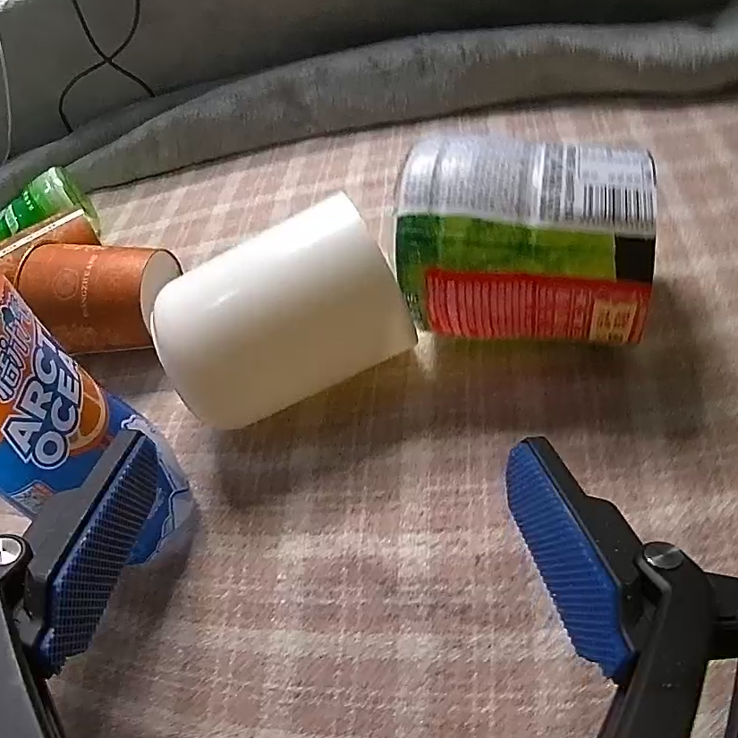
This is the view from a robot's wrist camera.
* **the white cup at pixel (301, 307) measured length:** 9 centimeters
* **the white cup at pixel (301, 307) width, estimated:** 7 centimeters
